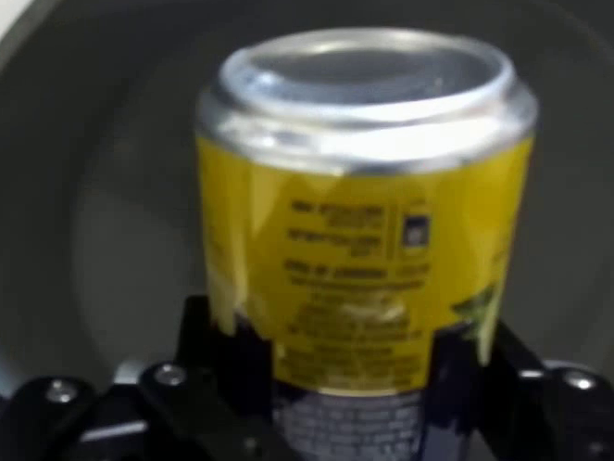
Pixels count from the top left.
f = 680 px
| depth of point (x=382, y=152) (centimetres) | 11.2 |
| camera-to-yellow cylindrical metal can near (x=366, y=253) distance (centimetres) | 11.7 |
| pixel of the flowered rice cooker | flowered rice cooker not visible |
